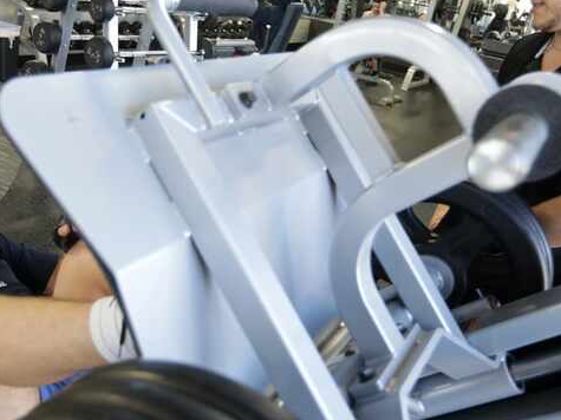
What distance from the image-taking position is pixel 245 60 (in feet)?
2.92

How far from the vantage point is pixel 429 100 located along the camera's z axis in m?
7.44

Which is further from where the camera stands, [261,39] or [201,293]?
[261,39]

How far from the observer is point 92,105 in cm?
62

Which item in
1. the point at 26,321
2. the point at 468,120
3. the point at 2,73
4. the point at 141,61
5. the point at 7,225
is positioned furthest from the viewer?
the point at 2,73

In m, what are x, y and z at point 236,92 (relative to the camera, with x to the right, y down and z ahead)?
(-0.05, -0.14, 0.73)

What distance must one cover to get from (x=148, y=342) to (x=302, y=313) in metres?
0.36

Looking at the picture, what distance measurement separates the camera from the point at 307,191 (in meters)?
0.89

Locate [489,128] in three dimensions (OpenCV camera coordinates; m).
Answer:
(0.17, -0.07, 0.51)

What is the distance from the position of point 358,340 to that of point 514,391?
30 centimetres

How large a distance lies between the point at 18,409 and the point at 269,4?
606cm

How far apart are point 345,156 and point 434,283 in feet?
0.85

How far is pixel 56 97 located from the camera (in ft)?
1.92

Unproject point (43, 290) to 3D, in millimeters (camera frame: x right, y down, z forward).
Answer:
(-617, 211, 1558)

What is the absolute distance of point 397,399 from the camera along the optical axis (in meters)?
0.76

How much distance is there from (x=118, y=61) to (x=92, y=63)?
0.64 ft

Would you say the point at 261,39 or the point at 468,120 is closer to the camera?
the point at 468,120

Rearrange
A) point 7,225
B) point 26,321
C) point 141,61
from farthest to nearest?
point 141,61
point 7,225
point 26,321

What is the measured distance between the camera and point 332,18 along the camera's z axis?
32.7 ft

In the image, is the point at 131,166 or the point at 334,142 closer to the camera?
the point at 131,166

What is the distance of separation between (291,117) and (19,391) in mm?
648

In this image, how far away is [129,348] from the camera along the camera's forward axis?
652mm

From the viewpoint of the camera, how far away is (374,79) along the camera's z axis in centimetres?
752
